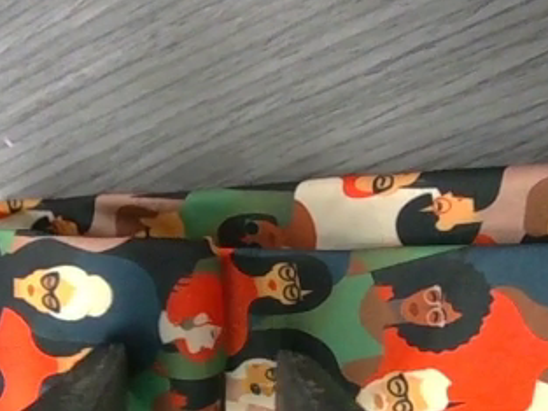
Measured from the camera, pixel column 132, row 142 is 6.5in away.
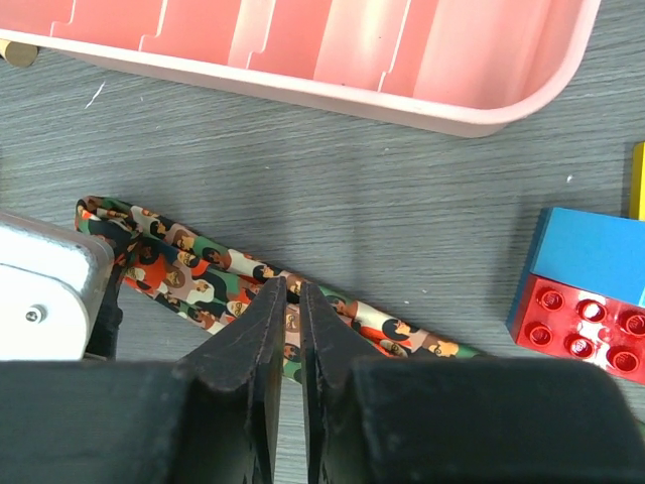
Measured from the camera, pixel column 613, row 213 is 8.6in away.
